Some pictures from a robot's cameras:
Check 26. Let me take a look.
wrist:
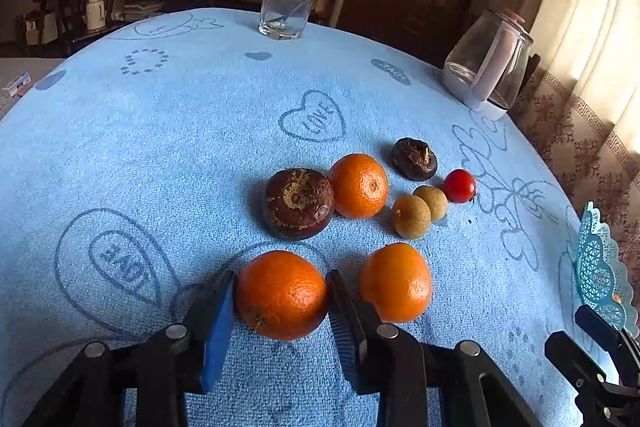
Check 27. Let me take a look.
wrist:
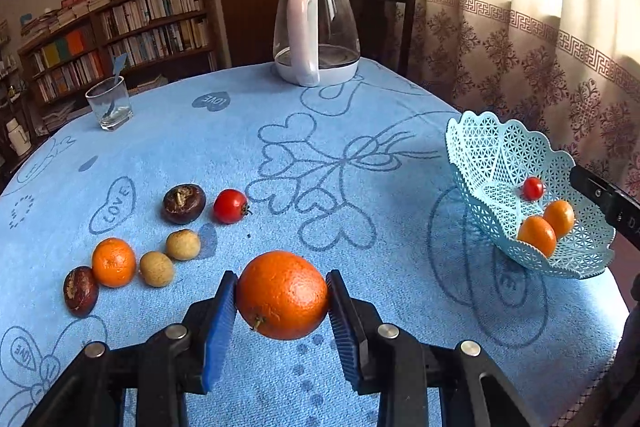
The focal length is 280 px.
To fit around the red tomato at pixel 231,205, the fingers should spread 3 centimeters.
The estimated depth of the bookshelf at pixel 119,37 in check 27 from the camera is 143 centimeters.
